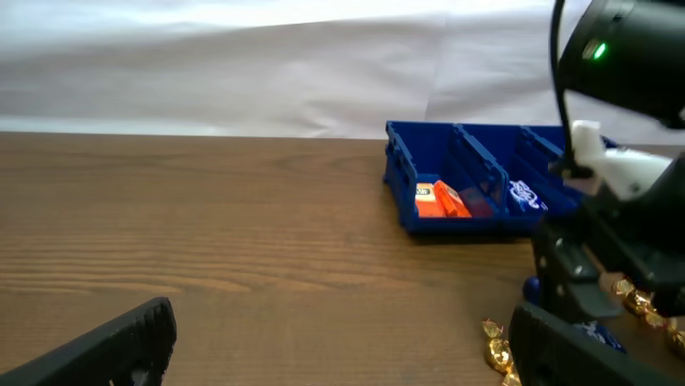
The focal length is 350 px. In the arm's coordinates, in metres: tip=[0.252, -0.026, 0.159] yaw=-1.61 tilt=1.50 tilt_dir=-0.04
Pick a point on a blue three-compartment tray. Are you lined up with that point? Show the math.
Blue three-compartment tray: at (474, 156)
Going straight down, the gripper lands: below the image
Error right in the image ≈ 0.152 m
Error up in the image ≈ 0.328 m
Image right, in the arm's axes = (cos(yaw), sin(yaw)) = (cos(-1.61), sin(-1.61)) = (-0.039, -0.999)
Image up, in the arm's axes = (-sin(yaw), cos(yaw)) = (0.999, -0.039)
Move = error right × image right + error up × image up = 0.152 × (-0.039, -0.999) + 0.328 × (0.999, -0.039) = (0.322, -0.165) m
New position = tip + move = (0.252, -0.026) + (0.322, -0.165) = (0.574, -0.191) m
Distance to move = √(0.322² + (-0.165)²) = 0.362 m
Lined up (within 0.02 m)? 0.362 ≥ 0.02, so no
